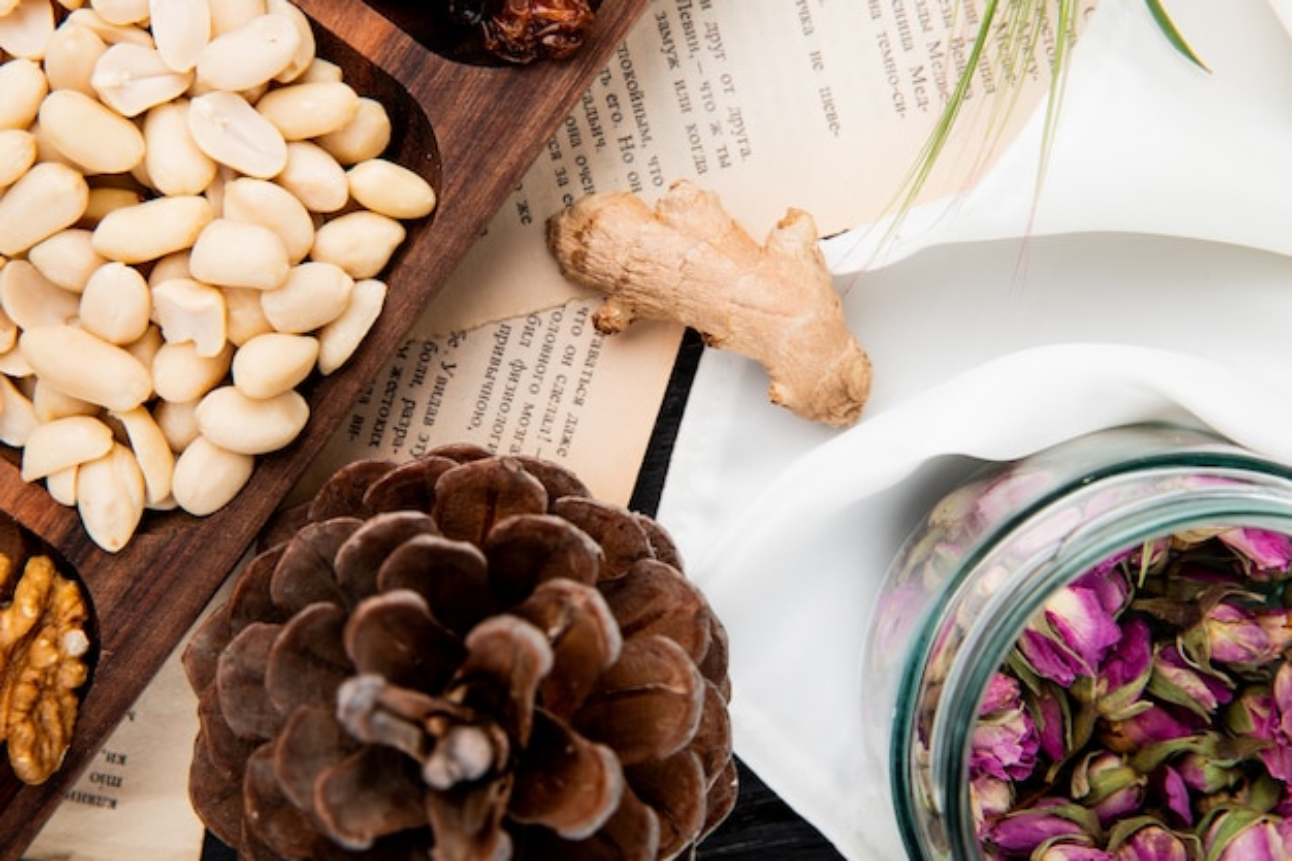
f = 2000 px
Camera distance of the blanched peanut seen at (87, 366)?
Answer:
Approximately 31.6 cm
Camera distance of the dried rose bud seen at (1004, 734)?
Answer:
Approximately 31.0 cm
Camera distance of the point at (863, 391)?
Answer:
Approximately 34.6 cm
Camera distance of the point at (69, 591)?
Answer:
Approximately 32.5 cm
